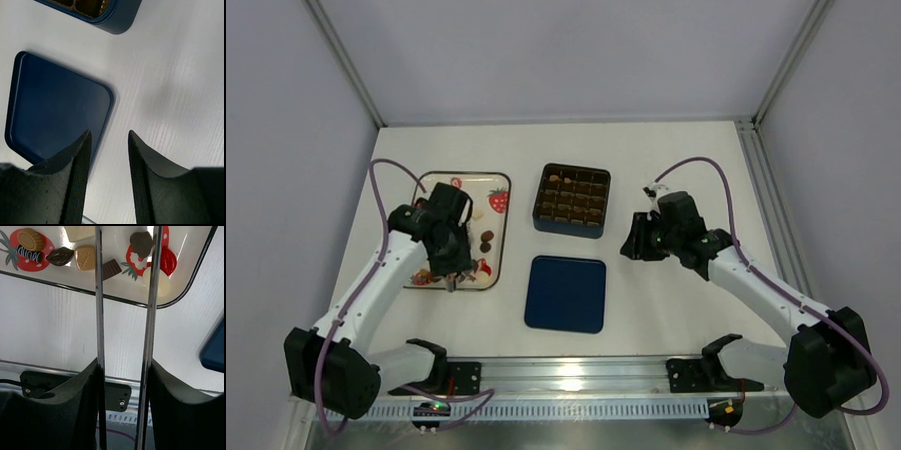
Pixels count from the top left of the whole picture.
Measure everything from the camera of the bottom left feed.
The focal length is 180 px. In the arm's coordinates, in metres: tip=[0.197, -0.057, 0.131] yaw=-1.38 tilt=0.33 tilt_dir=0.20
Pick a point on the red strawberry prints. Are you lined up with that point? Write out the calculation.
Red strawberry prints: at (163, 258)
Spot straight below the gripper: (125, 306)
Error right in the image ≈ 0.045 m
Error up in the image ≈ 0.063 m
Image right, in the arm's axes = (cos(yaw), sin(yaw)) = (cos(-1.38), sin(-1.38)) = (0.190, -0.982)
Image up, in the arm's axes = (-sin(yaw), cos(yaw)) = (0.982, 0.190)
Move = error right * image right + error up * image up = 0.045 * (0.190, -0.982) + 0.063 * (0.982, 0.190) = (0.070, -0.032) m
Goal = tip + move = (0.197, -0.057) + (0.070, -0.032) = (0.267, -0.089) m
Distance to move = sqrt(0.070^2 + (-0.032)^2) = 0.077 m
Lined up (within 0.02 m)? 0.077 >= 0.02, so no
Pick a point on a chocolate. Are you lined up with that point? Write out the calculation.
Chocolate: at (60, 256)
Spot straight below the gripper: (125, 306)
Error right in the image ≈ -0.073 m
Error up in the image ≈ 0.066 m
Image right, in the arm's axes = (cos(yaw), sin(yaw)) = (cos(-1.38), sin(-1.38)) = (0.190, -0.982)
Image up, in the arm's axes = (-sin(yaw), cos(yaw)) = (0.982, 0.190)
Move = error right * image right + error up * image up = -0.073 * (0.190, -0.982) + 0.066 * (0.982, 0.190) = (0.051, 0.084) m
Goal = tip + move = (0.197, -0.057) + (0.051, 0.084) = (0.248, 0.027) m
Distance to move = sqrt(0.051^2 + 0.084^2) = 0.098 m
Lined up (within 0.02 m)? 0.098 >= 0.02, so no
